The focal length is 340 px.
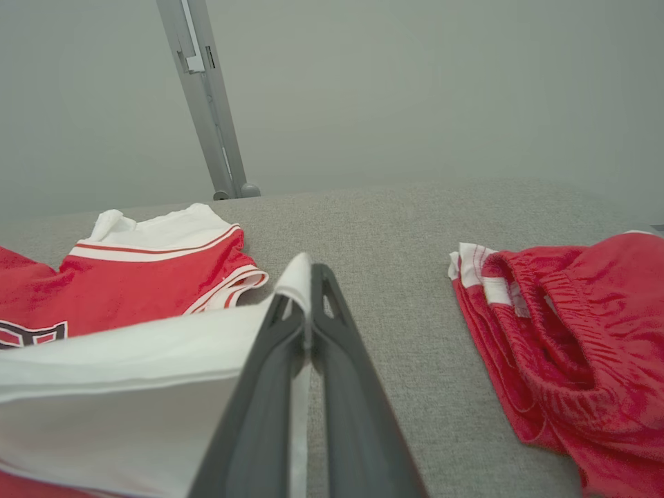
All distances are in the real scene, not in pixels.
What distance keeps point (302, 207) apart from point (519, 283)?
0.223 metres

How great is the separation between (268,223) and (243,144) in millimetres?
386

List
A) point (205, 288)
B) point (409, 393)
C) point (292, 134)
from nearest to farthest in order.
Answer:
1. point (409, 393)
2. point (205, 288)
3. point (292, 134)

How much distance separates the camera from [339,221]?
1.112ft

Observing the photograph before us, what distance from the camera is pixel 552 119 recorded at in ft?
2.108

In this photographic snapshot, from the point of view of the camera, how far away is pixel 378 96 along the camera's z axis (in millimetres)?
616

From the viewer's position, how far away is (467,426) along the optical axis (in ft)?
0.588

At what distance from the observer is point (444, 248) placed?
0.293m

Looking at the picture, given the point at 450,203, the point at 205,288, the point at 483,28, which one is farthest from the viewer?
the point at 483,28

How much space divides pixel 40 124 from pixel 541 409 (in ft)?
2.832

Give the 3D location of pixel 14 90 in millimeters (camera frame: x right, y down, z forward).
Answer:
(-594, -299, 563)

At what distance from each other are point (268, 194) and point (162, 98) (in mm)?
273

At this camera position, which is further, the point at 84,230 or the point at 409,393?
the point at 84,230

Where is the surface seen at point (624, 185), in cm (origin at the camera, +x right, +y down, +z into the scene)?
(58.6, -12.9, 72.6)

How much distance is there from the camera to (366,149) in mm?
677

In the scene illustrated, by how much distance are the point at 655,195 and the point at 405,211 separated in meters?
0.709

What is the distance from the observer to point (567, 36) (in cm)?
56.1

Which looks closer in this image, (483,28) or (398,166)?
(483,28)

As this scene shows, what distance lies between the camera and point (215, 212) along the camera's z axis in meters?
0.381

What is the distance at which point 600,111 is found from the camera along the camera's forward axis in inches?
24.98

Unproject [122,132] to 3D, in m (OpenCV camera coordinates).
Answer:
(-0.409, -0.229, 0.624)

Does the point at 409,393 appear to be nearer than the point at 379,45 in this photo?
Yes

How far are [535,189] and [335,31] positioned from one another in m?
0.394
